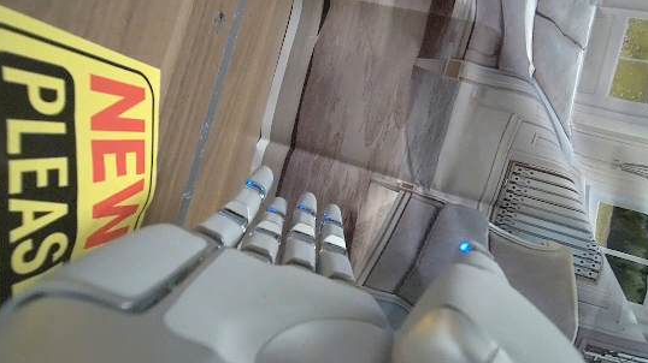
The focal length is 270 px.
(1) Where along the depth axis is the sticker at (42, 183), counting from the camera? Measure in centimetres.
Solution: ~11.6 cm
(2) Where along the depth axis is the surface at (604, 63), counting from the camera? Measure in centimetres.
Solution: ~52.7 cm
(3) Where along the depth axis is the surface at (618, 136), counting from the camera? Measure in centimetres.
Solution: ~50.8 cm
(4) Where along the depth axis is the surface at (419, 287), counting from the camera? Measure in centimetres.
Solution: ~41.5 cm
